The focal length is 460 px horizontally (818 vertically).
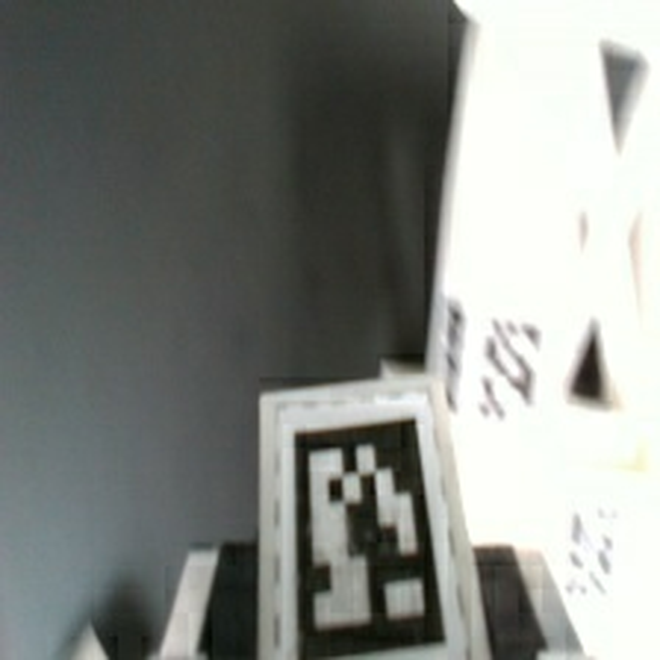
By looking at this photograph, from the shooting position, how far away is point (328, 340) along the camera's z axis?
0.786ft

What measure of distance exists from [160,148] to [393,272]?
0.119 meters

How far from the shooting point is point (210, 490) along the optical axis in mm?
241

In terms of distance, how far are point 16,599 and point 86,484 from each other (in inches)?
2.00

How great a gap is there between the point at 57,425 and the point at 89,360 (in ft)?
0.081

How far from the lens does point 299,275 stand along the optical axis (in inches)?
9.23

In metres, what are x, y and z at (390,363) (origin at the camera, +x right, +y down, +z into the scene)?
(0.029, 0.012, 0.244)

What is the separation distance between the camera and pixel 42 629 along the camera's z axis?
0.239m

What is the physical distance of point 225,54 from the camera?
0.725ft

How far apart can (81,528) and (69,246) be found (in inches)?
3.16

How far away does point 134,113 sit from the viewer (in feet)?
0.718

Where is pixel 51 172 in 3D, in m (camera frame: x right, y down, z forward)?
(-0.132, -0.040, 0.218)

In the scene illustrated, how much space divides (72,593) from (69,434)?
48mm

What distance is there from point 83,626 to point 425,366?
0.193m

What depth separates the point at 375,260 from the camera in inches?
9.37

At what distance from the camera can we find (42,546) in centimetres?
23.5

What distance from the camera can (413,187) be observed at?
0.236m

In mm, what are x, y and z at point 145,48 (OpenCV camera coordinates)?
(-88, -72, 217)
